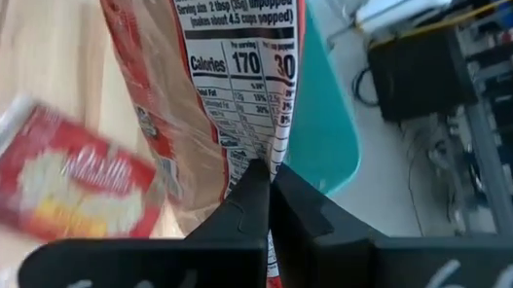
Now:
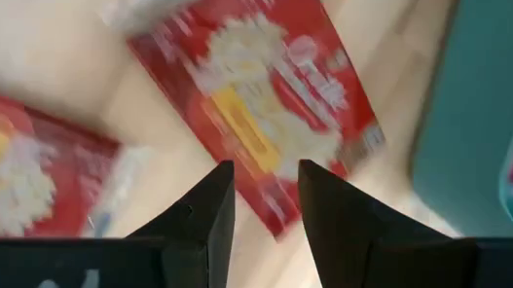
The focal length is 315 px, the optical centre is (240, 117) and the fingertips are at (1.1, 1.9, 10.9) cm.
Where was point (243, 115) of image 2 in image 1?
[66, 210]
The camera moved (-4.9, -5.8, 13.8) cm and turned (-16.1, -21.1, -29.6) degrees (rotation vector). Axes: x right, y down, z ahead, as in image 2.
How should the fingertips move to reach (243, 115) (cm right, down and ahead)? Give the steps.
Match in image 1: (66, 210)
Lens distortion: small
Without the rotation = (66, 210) rotated by (16.1, 21.1, 29.6) degrees = (195, 59)
Disparity in y = 59 − 115 = -56 px
Pixels from centre = 59 − 117 = -58 px
Depth = (focal length × move down − pixels from centre × move ahead) / disparity = (315 × (-5.8) − (-58) × 13.8) / (-56) = (-1827 − (-800.4)) / (-56) = -1026.6 / (-56) = 18.3 cm
Right of the camera = (x − centre x) × depth / focal length = (243 − 240) × 18.3 / 315 = 0.2 cm
Down from the camera = (y − centre y) × depth / focal length = (115 − 117) × 18.3 / 315 = -0.1 cm
From the fingertips = (right, down, depth) − fingertips = (0.2, -0.1, 18.3) − (1.1, 1.9, 10.9) = (-0.9, -2.0, 7.4) cm
If I closed now, would that point be between the fingertips? no
